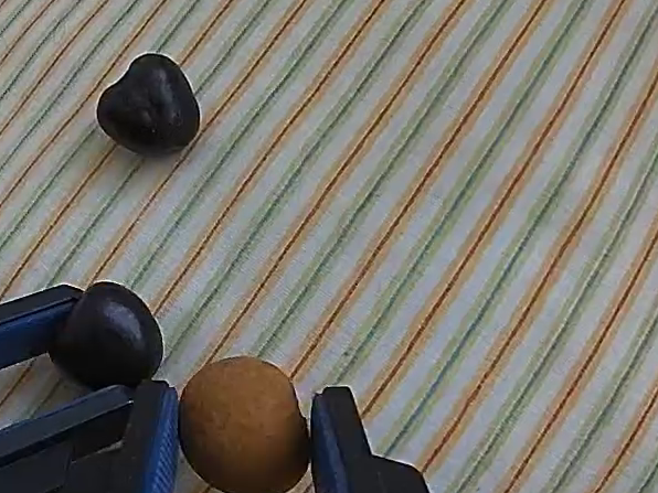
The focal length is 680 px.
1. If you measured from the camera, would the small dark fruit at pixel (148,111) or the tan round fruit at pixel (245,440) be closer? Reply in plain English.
Pretty sure it's the tan round fruit.
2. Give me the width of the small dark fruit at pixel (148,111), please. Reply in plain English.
23mm wide.
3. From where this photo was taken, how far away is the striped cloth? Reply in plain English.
It's about 140mm away.
